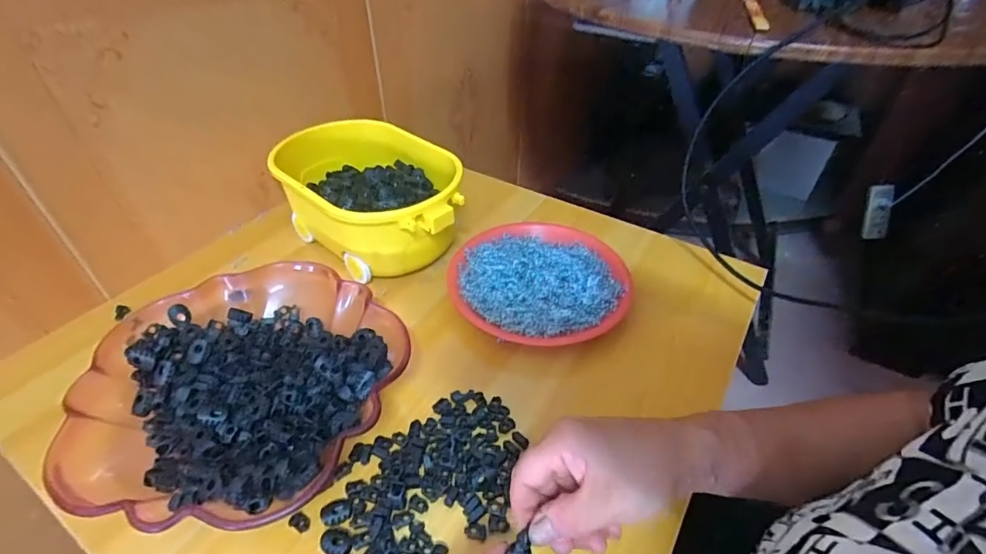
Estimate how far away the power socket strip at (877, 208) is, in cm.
113.7
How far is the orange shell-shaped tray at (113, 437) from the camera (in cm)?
41.8
